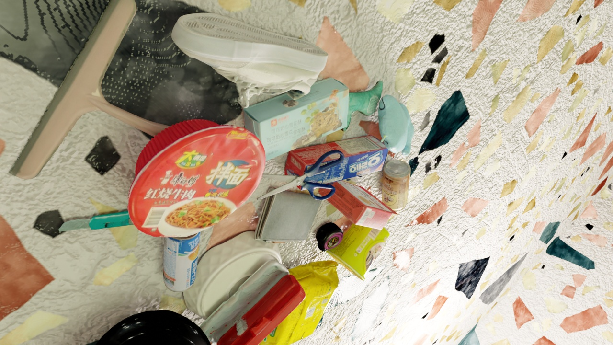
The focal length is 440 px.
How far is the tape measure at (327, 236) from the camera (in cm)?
95.2
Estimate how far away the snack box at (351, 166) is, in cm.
81.6
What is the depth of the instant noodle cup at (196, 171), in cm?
58.4
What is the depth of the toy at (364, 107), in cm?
78.7
